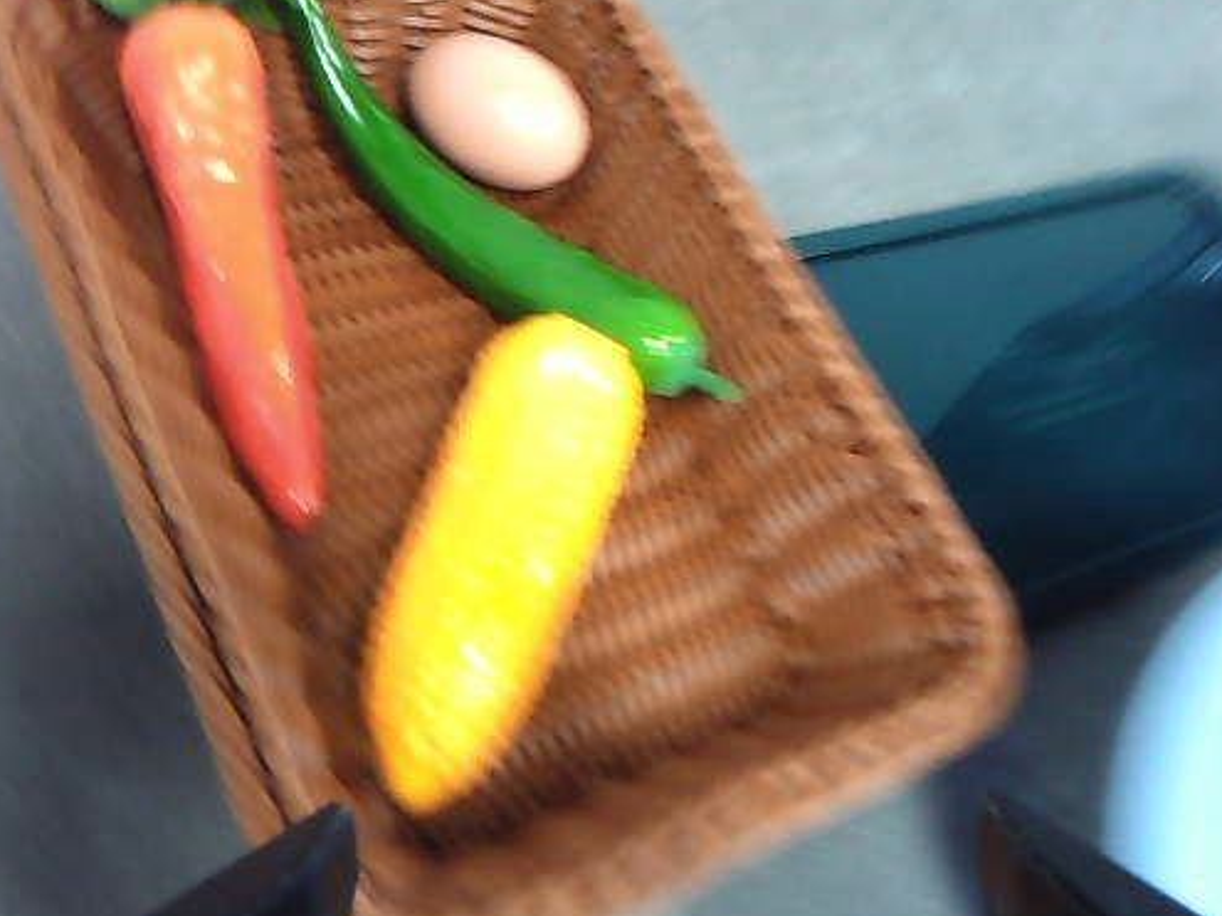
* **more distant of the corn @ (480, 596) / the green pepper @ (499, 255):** green pepper
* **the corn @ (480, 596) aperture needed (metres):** 0.048
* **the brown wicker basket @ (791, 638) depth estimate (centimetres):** 33.9
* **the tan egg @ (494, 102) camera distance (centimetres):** 35.4
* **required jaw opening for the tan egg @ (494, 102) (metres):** 0.060
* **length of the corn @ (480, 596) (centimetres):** 13.3
